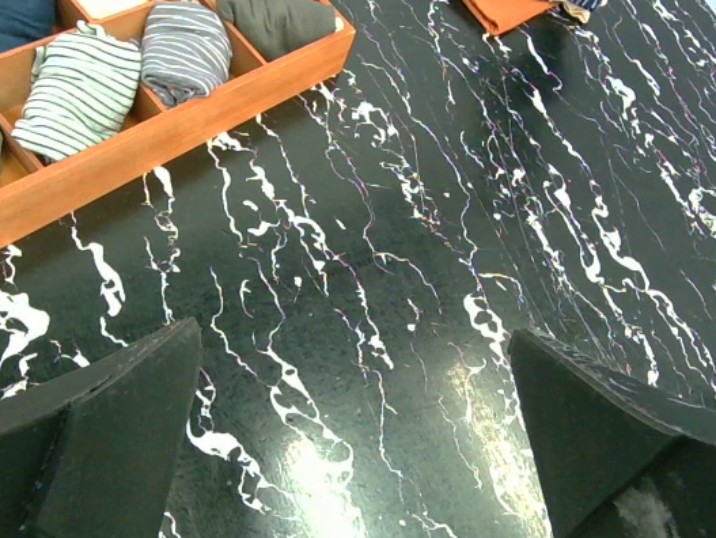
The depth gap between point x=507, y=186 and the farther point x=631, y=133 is 0.081m.
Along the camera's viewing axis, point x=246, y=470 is 0.325m out.
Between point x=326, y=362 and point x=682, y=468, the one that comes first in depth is point x=682, y=468.
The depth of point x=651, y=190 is 0.531m.
